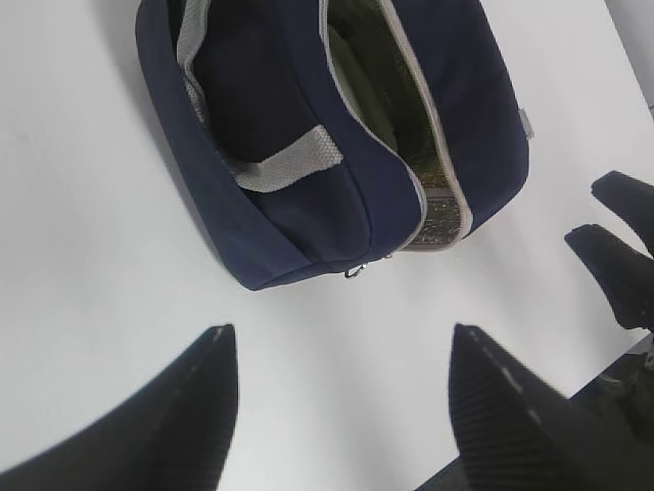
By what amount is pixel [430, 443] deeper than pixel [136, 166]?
around 0.074 meters
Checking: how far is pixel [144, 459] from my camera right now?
around 0.068 meters
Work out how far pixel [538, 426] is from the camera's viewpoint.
around 0.077 meters
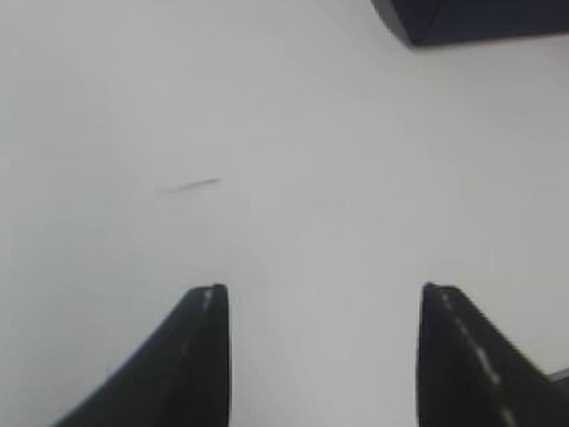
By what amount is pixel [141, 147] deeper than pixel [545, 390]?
around 0.344 meters
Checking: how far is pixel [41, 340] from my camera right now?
around 0.375 meters
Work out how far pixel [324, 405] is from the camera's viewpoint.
around 0.356 meters
